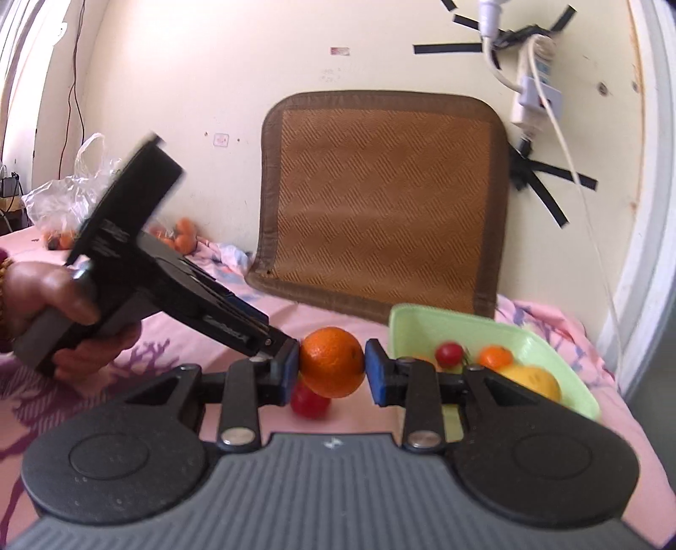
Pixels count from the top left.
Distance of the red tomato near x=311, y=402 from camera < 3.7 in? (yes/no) No
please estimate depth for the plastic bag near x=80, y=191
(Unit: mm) 461 mm
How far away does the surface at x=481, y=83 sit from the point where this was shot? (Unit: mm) 378 mm
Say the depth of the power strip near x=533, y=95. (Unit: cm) 30.4 cm
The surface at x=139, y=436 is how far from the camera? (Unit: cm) 5.0 cm
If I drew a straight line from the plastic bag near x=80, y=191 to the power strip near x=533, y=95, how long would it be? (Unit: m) 0.775 m
